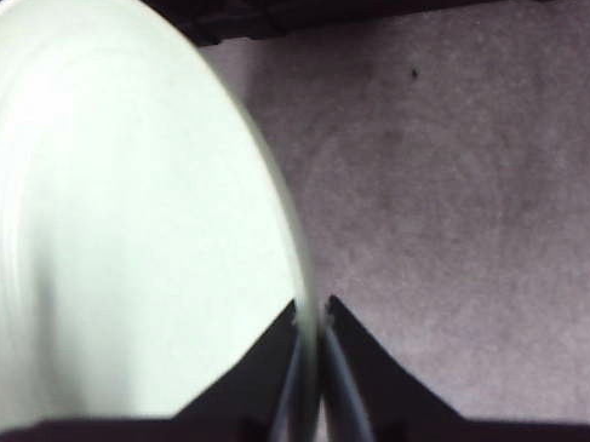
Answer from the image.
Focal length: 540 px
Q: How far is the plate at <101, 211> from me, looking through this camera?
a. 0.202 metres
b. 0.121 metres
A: a.
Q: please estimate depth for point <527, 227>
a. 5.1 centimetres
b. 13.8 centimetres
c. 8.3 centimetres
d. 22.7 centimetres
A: d.
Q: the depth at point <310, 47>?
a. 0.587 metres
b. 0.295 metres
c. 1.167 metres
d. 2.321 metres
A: b.
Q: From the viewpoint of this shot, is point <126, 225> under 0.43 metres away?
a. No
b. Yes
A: b.
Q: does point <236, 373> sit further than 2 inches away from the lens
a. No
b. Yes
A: b.
